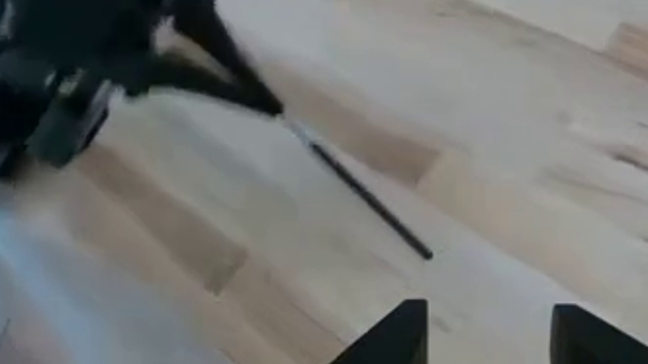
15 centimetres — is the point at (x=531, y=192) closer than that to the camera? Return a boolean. False
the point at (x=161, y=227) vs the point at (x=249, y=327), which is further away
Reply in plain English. The point at (x=161, y=227) sits farther back.
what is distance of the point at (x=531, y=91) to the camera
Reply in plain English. Estimated at 37.8 centimetres.
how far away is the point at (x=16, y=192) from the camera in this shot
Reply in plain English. About 61.8 centimetres.
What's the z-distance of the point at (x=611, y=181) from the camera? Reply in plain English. The depth is 33.2 centimetres.
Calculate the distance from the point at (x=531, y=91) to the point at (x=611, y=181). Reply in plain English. approx 7.8 centimetres
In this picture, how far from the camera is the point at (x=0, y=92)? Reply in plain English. It's roughly 61.0 centimetres from the lens.
